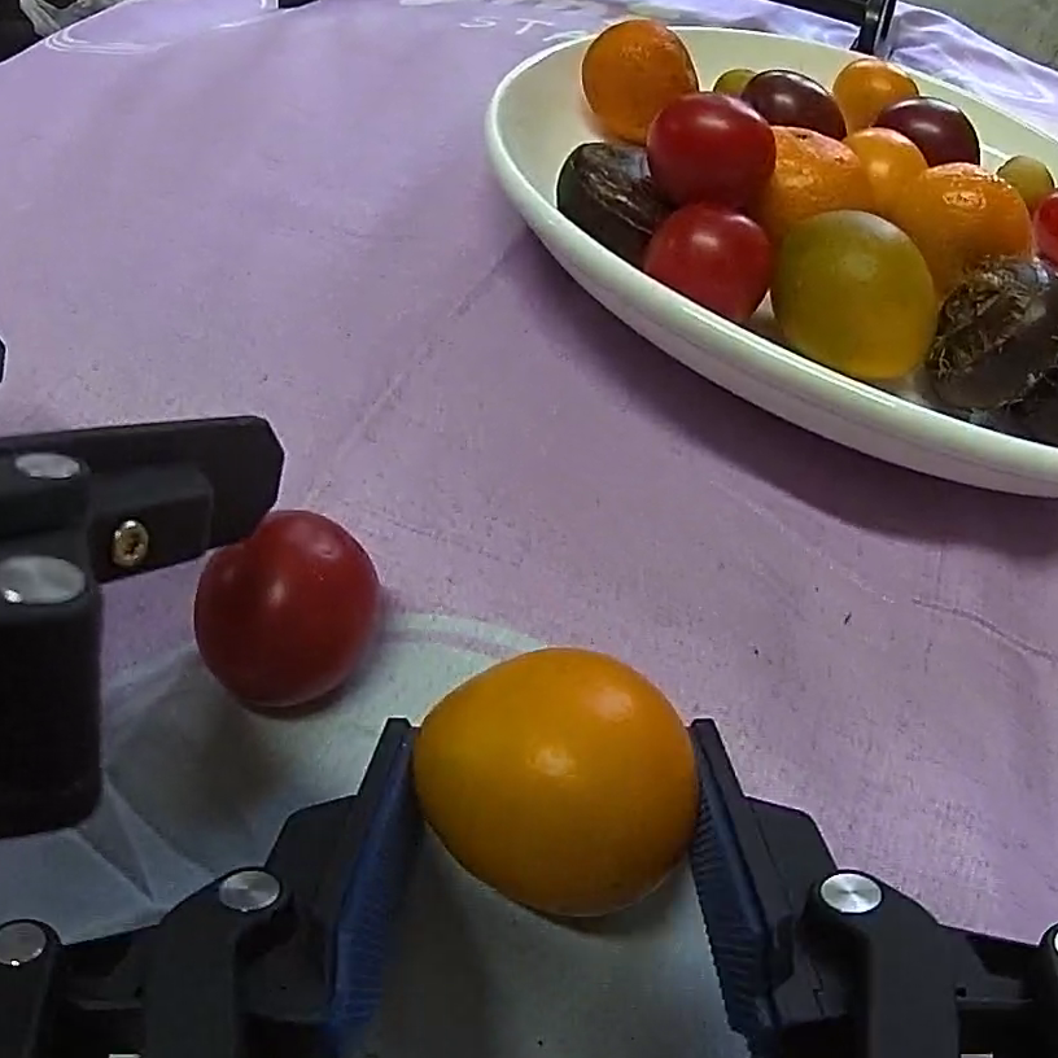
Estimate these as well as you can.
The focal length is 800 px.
What is the distance between the camera and the orange at (551, 770)?
A) 10 centimeters B) 19 centimeters C) 14 centimeters
A) 10 centimeters
Width of the orange at (551, 770) please.
A) 6 centimeters B) 3 centimeters
B) 3 centimeters
Can you measure the orange at (551, 770) to the small red tomato at (703, 250)?
A) 6 centimeters B) 12 centimeters
B) 12 centimeters
